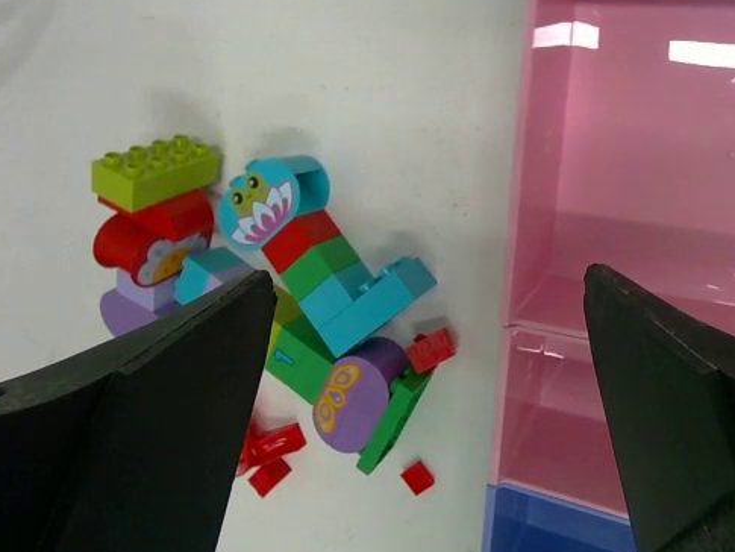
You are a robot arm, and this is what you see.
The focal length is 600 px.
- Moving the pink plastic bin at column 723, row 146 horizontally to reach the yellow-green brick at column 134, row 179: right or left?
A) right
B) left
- B
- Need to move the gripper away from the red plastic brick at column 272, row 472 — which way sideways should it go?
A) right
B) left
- A
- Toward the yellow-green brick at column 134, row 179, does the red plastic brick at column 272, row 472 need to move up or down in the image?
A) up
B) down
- A
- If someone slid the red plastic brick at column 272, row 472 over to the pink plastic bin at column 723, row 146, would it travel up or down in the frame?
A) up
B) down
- A
